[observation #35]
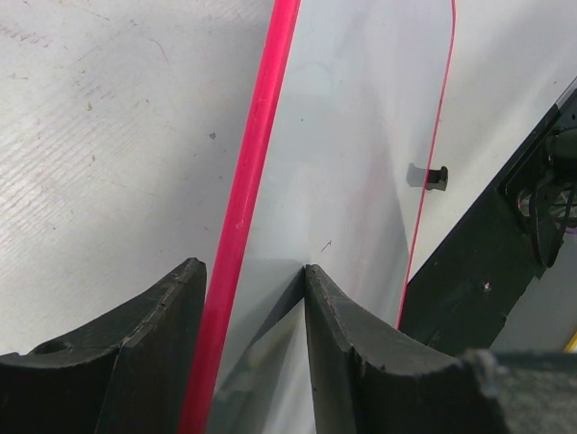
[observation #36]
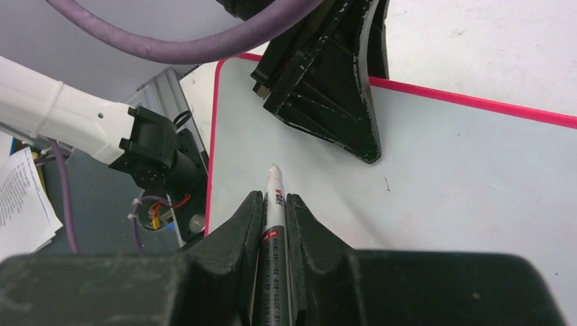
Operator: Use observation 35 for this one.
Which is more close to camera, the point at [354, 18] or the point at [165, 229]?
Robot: Between the point at [354, 18] and the point at [165, 229], the lens is nearest to the point at [354, 18].
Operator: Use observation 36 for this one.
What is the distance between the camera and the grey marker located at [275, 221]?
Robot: From the lens, the grey marker located at [275, 221] is about 11.6 cm away.
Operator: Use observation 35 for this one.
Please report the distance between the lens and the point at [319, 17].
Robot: The point at [319, 17] appears at a camera distance of 14.0 cm.
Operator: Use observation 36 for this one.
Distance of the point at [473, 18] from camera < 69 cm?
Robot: yes
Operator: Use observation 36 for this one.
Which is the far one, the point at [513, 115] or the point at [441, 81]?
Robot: Between the point at [513, 115] and the point at [441, 81], the greater distance from the camera belongs to the point at [441, 81].
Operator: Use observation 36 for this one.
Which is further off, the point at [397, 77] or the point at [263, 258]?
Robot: Ranking the point at [397, 77] and the point at [263, 258] by depth, the farther comes out as the point at [397, 77].
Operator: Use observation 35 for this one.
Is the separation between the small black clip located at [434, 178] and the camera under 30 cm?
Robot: no
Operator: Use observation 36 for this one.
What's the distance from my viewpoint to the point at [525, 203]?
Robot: The point at [525, 203] appears at a camera distance of 18.5 cm.
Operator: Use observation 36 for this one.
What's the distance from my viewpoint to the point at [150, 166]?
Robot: The depth of the point at [150, 166] is 39.8 cm.
